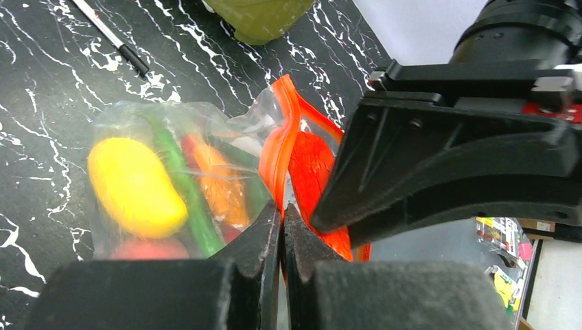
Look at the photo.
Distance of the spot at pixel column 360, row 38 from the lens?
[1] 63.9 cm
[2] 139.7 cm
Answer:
1
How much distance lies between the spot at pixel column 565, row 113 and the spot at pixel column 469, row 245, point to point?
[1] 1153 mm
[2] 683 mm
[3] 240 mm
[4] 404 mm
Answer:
2
